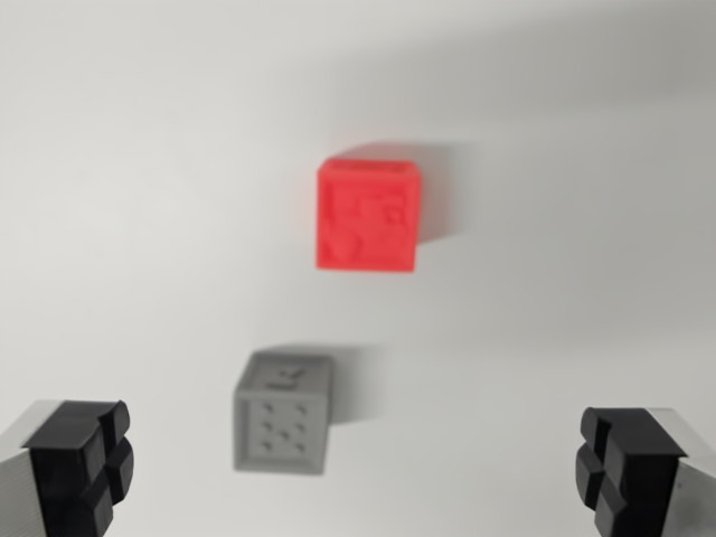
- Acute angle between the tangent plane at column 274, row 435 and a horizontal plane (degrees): 1
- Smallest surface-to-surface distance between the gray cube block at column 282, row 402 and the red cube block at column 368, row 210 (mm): 76
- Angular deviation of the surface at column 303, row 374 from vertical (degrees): 3
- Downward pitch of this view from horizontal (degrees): 73
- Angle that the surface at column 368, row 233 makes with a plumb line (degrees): 86
